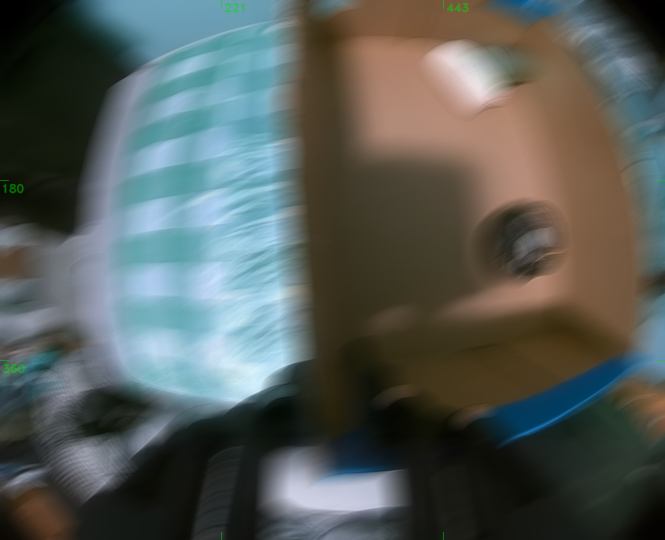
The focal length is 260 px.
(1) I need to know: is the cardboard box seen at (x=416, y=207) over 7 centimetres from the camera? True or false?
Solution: true
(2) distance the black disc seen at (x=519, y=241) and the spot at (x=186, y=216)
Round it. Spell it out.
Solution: twenty-five centimetres
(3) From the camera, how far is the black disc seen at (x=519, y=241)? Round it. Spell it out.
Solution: fourteen centimetres
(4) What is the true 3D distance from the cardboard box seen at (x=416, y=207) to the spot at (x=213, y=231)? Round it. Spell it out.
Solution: fifteen centimetres
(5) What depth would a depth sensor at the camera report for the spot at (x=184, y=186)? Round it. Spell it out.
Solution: eighteen centimetres
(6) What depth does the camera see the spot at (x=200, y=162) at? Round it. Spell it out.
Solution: seventeen centimetres
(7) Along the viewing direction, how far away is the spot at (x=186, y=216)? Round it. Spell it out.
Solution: eighteen centimetres
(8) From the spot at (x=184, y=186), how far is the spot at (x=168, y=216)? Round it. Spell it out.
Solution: three centimetres
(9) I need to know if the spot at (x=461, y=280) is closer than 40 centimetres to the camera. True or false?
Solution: true
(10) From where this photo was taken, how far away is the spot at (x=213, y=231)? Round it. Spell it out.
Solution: eighteen centimetres
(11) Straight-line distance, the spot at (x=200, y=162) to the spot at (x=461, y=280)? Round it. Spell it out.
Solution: twenty-three centimetres
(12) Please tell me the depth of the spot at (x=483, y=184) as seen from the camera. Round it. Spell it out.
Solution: seventeen centimetres
